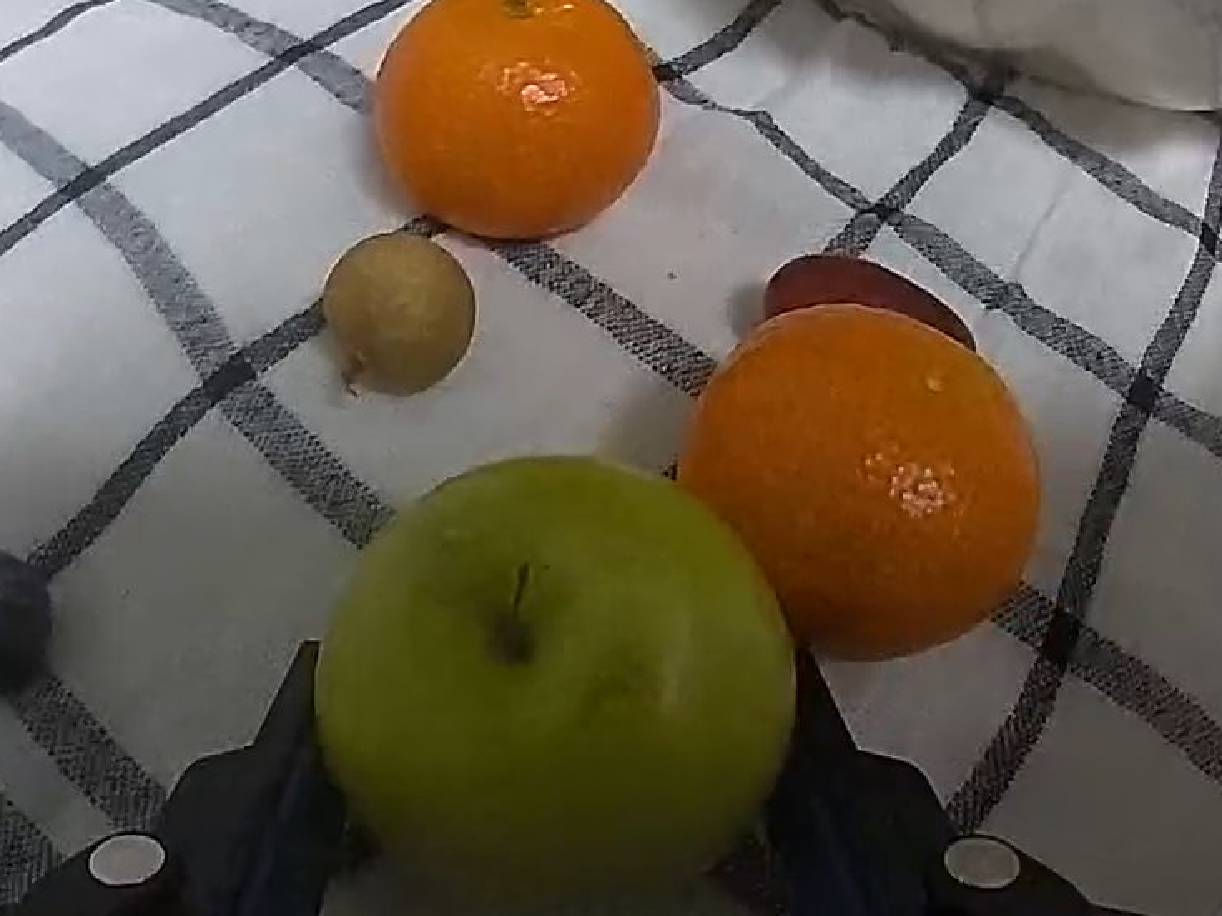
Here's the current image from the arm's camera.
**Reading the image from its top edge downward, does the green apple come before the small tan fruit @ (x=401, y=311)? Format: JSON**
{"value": "no"}

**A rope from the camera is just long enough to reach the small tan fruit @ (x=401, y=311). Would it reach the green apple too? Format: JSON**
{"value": "yes"}

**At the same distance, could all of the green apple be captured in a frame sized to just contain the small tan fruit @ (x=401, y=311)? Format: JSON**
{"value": "no"}

